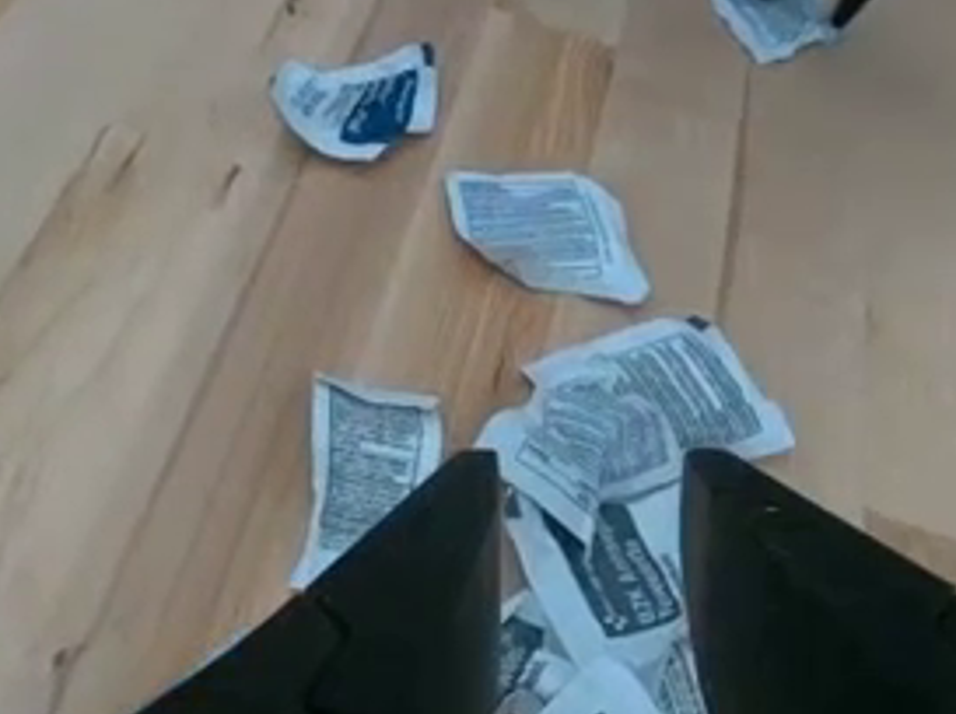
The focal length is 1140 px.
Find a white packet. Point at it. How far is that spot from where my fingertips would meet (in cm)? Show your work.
Where the fingertips would meet: at (599, 509), depth ≈ 11.0 cm
White packet: at (537, 218), depth ≈ 31.1 cm
Forward = object depth - fingertip depth = 31.1 - 11.0 = 20.1 cm
Right of the fingertips ≈ 0.2 cm
Down from the fingertips ≈ -4.4 cm
Straight-line distance = √(forward² + right² + down²) = √(20.1² + 0.2² + (-4.4)²) = 20.6 cm
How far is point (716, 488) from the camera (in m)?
0.096
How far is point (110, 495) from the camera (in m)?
0.242
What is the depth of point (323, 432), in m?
0.258
